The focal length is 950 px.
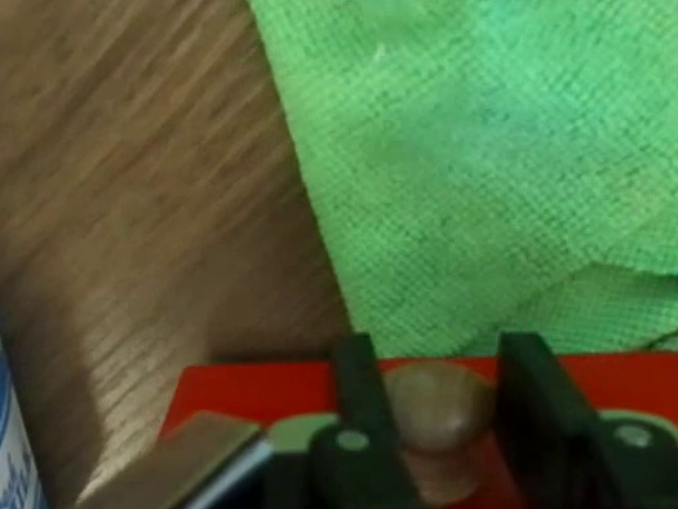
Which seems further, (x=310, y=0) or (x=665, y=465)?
(x=310, y=0)

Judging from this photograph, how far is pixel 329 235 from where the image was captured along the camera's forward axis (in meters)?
0.210

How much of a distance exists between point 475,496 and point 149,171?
10.3 centimetres

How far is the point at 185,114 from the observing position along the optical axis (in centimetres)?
21.0

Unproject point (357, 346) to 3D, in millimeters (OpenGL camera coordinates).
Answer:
(3, -16, -168)

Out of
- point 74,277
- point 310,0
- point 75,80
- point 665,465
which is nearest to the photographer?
point 665,465

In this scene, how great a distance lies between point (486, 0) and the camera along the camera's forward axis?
183 mm

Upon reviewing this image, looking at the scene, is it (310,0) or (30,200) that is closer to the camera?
(310,0)

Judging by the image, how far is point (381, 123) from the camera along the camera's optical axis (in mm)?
196

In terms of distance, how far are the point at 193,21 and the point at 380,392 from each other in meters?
0.097

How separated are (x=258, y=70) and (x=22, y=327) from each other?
0.091 metres

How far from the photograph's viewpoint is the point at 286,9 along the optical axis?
0.618 feet

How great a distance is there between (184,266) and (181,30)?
0.056m

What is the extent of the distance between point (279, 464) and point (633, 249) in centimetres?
10.9

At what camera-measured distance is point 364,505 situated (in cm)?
10.9

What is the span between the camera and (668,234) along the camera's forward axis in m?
0.206

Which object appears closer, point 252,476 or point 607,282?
point 252,476

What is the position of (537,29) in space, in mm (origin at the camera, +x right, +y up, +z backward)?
(38, 43, -186)

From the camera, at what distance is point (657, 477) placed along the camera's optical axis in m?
0.117

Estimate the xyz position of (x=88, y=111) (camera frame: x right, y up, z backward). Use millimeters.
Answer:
(-56, 32, -211)

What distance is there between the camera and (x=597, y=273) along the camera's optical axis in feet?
0.697

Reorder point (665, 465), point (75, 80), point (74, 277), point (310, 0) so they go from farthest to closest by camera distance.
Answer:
point (74, 277), point (75, 80), point (310, 0), point (665, 465)

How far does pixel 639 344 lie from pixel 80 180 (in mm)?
133
